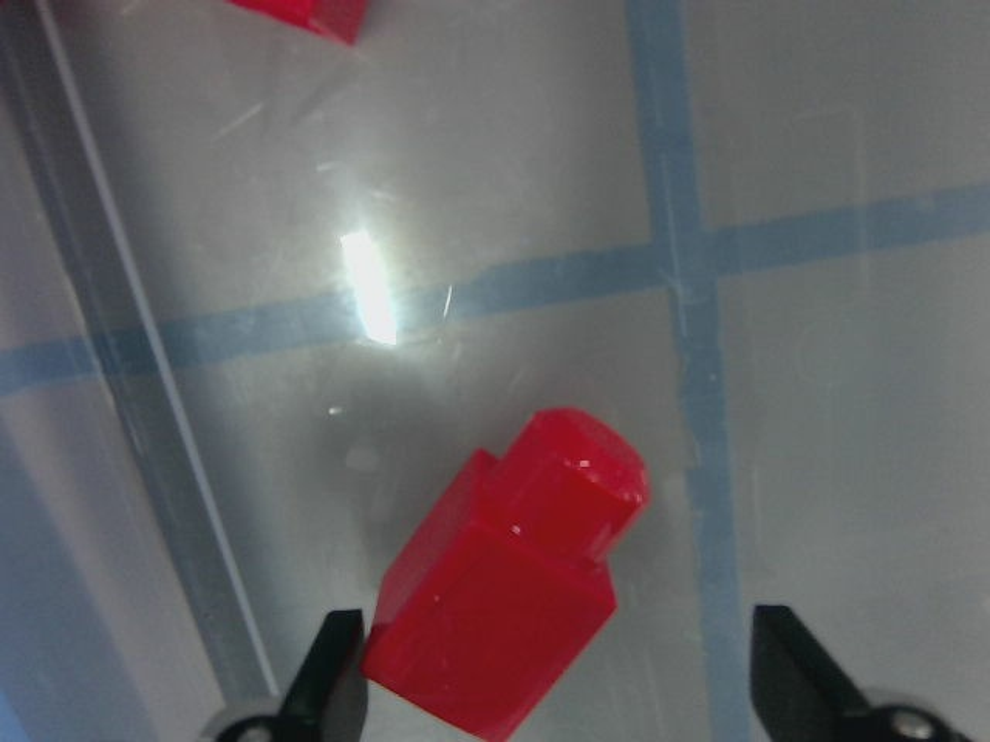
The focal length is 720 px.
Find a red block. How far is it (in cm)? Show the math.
Pixel: (511, 603)
Endpoints: (418, 707), (614, 432)
Size in pixels = √((614 − 418)² + (707 − 432)²) = 338 px
True size ≈ 6.3 cm
Distance = focal length × true size / size in pixels = 720 × 6.3 / 338 = 13.4 cm
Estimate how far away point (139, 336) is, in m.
0.144
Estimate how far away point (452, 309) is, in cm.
14.3
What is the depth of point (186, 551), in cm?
15.8
